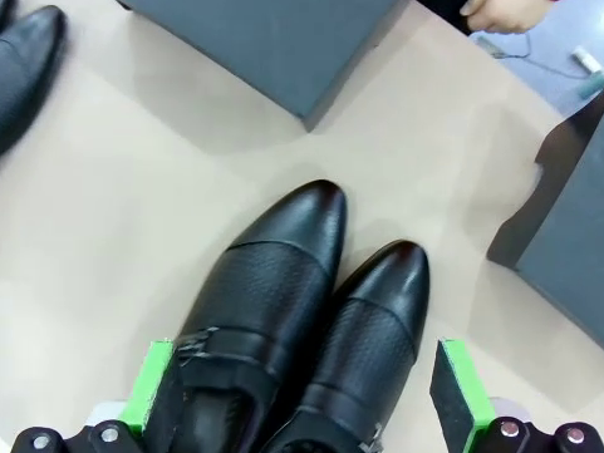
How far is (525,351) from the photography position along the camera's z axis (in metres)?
0.366

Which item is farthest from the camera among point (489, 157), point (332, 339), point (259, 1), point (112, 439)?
point (489, 157)

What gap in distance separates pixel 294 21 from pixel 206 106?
0.110 m

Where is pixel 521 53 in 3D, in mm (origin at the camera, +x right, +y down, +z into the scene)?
(842, -661, 1516)

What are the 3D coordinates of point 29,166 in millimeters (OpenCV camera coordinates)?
(-245, -54, 357)

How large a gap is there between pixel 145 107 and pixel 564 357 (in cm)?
44.9

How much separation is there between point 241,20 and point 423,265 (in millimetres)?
235

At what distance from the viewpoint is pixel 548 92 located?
1.492 m

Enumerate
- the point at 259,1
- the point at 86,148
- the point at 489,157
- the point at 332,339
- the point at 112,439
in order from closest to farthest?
1. the point at 112,439
2. the point at 332,339
3. the point at 259,1
4. the point at 86,148
5. the point at 489,157

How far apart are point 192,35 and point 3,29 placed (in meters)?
0.231

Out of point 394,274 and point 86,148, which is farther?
point 86,148

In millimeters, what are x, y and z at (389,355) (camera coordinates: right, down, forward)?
(61, 90, 303)

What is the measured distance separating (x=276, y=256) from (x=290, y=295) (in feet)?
0.102

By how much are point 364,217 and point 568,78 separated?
1.624 m

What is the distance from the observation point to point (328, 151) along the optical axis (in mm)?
386

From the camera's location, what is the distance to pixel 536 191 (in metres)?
0.361

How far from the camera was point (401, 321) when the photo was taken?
0.316 m

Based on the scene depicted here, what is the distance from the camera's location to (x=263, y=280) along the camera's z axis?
30.3 cm

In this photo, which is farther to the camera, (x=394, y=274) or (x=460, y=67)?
(x=460, y=67)

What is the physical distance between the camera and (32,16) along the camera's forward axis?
0.344 metres

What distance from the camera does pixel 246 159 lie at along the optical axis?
0.378m

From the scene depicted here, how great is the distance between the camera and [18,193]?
0.352m
